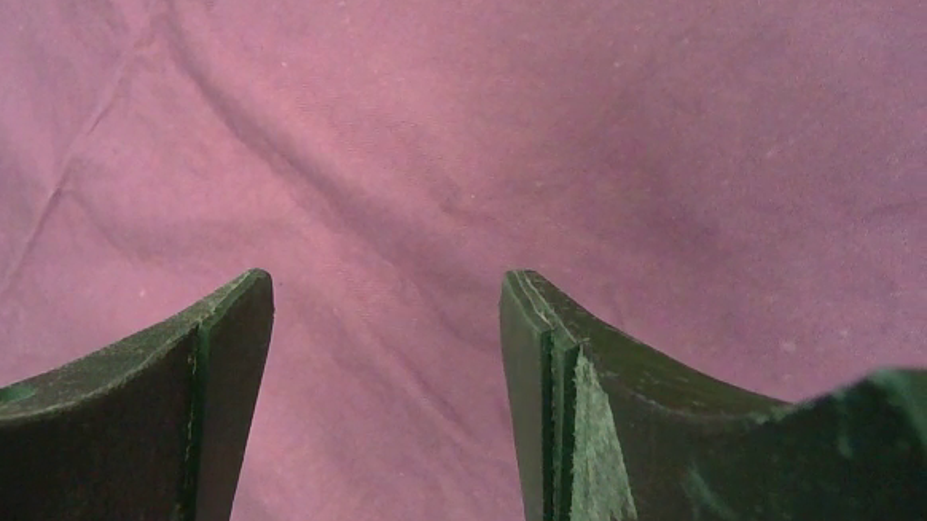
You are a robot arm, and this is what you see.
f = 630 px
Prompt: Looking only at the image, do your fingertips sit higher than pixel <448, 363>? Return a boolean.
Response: true

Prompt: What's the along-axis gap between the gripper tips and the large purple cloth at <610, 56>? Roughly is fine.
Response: 4 inches

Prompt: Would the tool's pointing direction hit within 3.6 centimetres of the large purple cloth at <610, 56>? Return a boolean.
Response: false

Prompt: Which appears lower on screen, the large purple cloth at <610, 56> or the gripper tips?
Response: the gripper tips

